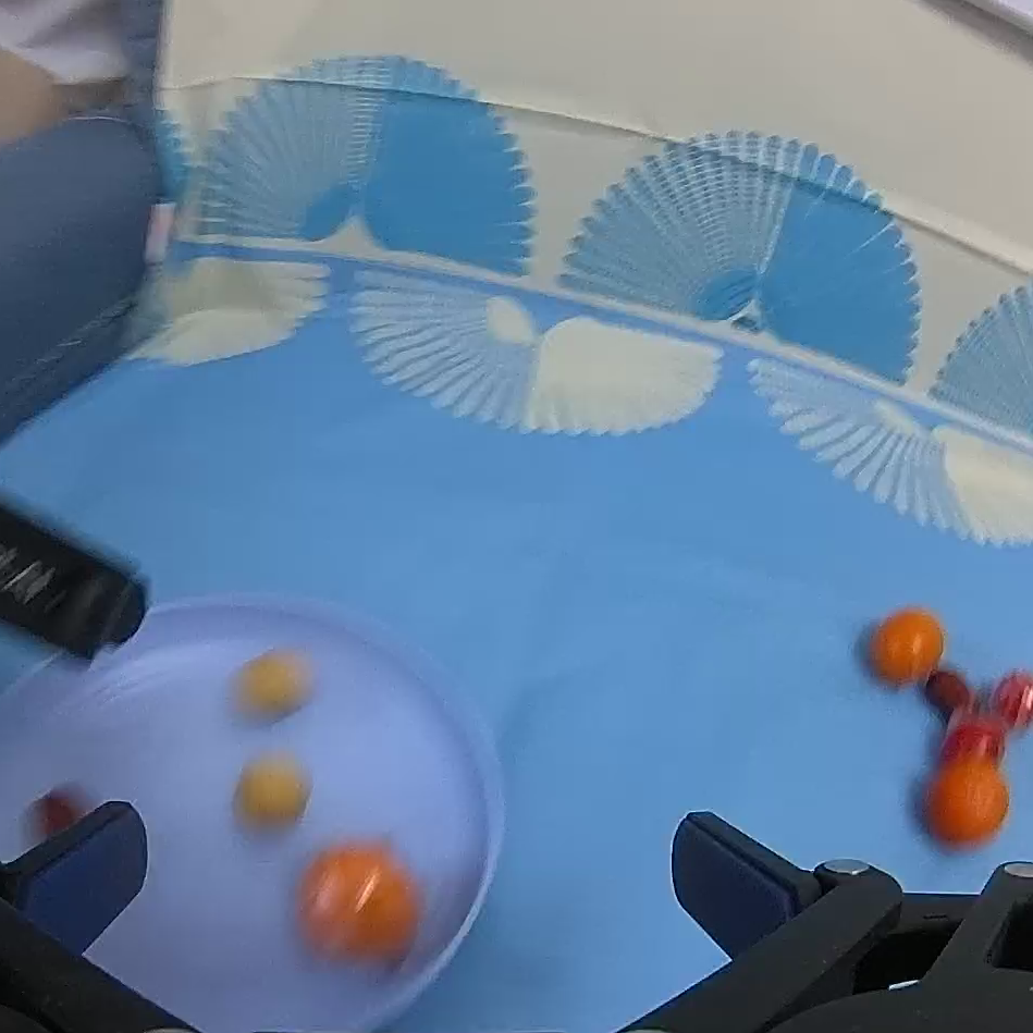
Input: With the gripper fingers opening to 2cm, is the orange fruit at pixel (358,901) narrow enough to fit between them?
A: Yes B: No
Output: B: No
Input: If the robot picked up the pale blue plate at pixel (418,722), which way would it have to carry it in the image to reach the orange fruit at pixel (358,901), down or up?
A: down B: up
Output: A: down
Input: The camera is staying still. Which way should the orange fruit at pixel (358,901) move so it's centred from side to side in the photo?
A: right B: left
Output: A: right
